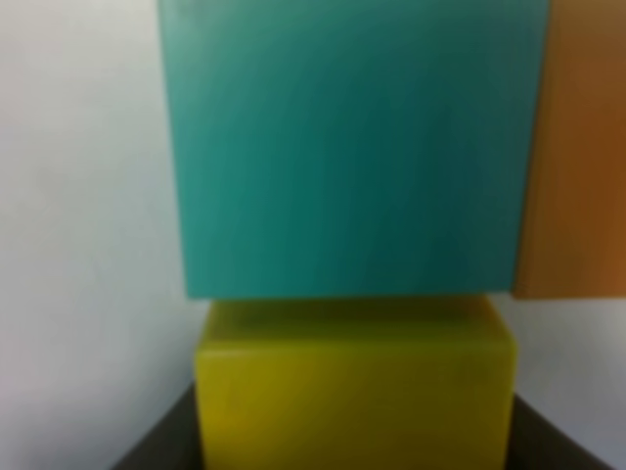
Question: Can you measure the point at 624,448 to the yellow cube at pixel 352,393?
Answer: I'd say 0.043 meters.

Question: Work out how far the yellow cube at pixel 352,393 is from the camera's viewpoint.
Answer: I'd say 0.087 meters.

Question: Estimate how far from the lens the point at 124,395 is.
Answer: 0.115 meters, roughly.

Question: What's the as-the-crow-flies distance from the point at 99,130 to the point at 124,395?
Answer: About 0.051 meters.

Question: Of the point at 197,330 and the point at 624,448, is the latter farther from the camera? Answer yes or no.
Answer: no

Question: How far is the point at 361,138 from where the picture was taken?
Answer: It's about 0.074 meters away.

